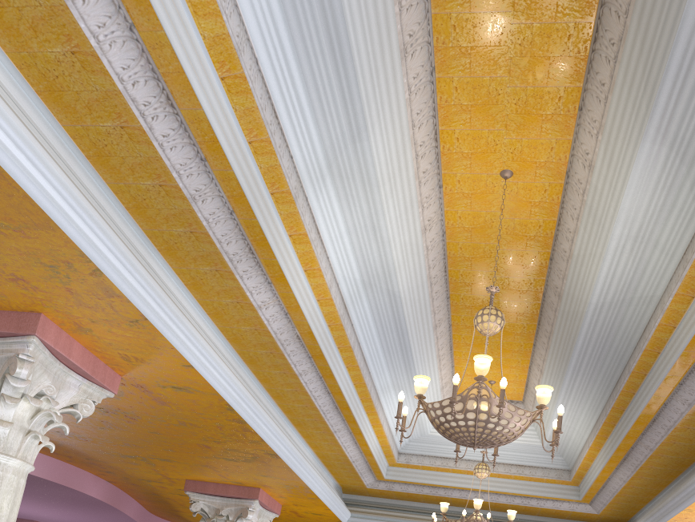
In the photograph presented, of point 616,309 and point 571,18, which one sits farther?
point 616,309

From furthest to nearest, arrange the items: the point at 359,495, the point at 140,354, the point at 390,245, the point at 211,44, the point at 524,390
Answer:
the point at 359,495 > the point at 524,390 > the point at 390,245 > the point at 140,354 > the point at 211,44

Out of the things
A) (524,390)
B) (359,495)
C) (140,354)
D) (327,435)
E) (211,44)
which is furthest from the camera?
(359,495)

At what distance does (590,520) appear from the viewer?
962 centimetres

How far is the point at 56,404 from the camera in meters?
4.76

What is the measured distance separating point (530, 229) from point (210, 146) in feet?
9.67

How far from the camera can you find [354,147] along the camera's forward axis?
15.1 ft

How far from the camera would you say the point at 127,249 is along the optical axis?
394 cm

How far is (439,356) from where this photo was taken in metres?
7.77

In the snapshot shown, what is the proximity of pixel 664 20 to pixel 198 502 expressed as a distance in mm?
7341

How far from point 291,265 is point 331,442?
12.0ft

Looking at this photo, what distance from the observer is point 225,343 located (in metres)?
5.91

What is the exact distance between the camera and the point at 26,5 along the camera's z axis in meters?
3.19

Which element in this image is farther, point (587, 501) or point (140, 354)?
point (587, 501)

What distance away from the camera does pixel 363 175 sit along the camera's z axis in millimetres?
4818

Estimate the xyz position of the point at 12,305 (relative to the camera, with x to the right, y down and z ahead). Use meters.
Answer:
(-2.12, 0.28, 4.46)

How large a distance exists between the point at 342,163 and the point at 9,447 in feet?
9.50

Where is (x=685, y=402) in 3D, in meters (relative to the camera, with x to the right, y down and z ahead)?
(2.78, 1.12, 5.52)

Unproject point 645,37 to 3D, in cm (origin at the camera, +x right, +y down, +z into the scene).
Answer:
(147, -105, 382)

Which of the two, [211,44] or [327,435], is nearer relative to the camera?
[211,44]

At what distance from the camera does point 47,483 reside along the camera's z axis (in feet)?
29.1

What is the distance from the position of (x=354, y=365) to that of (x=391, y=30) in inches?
130

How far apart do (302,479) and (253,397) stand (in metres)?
2.25
